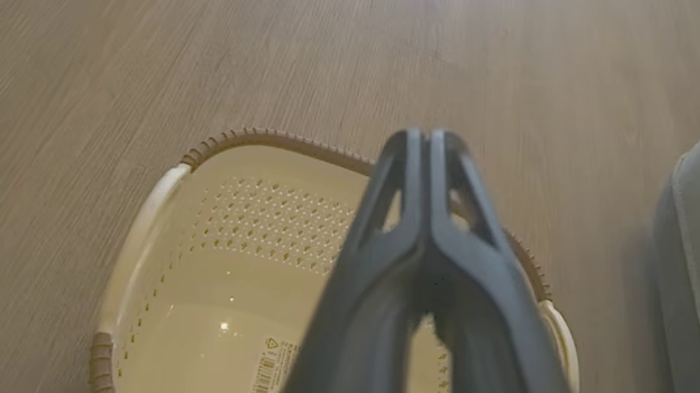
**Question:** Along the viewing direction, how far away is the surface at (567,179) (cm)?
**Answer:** 80.8 cm

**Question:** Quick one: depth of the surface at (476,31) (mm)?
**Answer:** 899 mm

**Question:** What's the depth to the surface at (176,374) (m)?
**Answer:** 0.518 m

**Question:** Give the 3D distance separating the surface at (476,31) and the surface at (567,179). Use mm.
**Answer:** 255 mm

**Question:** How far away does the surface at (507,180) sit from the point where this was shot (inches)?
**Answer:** 30.1 in

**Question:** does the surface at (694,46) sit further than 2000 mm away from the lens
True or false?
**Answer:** false

